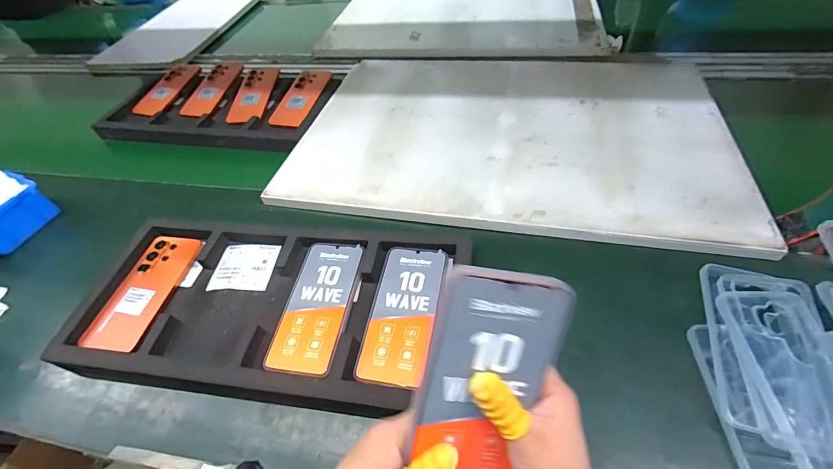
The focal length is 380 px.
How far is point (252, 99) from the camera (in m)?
0.803
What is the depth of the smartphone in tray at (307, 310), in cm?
45.9
